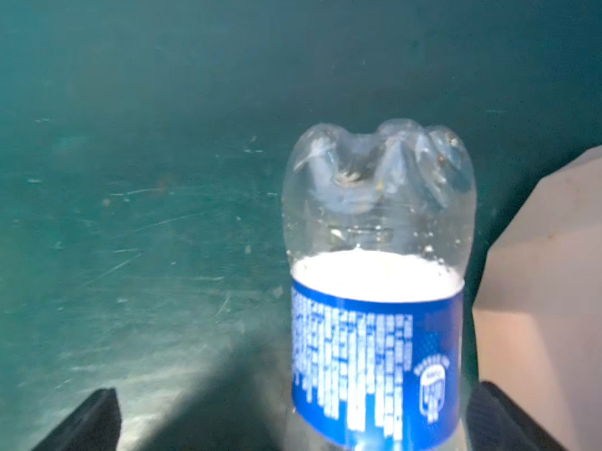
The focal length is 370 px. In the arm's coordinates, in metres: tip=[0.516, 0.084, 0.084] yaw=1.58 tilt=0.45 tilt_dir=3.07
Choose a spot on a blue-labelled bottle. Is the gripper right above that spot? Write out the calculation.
Blue-labelled bottle: at (380, 196)
Where the gripper would land: (269, 318)
Error right in the picture: about 0.028 m
Error up in the picture: about 0.051 m
Picture right, in the arm's axes = (cos(yaw), sin(yaw)) = (cos(1.58), sin(1.58)) = (-0.009, 1.000)
Picture up, in the arm's axes = (-sin(yaw), cos(yaw)) = (-1.000, -0.009)
Move = error right * picture right + error up * picture up = 0.028 * (-0.009, 1.000) + 0.051 * (-1.000, -0.009) = (-0.051, 0.028) m
New position = tip + move = (0.516, 0.084) + (-0.051, 0.028) = (0.465, 0.112) m
Length of the move = sqrt((-0.051)^2 + 0.028^2) = 0.058 m
Lined up (within 0.02 m)? 0.058 >= 0.02, so no
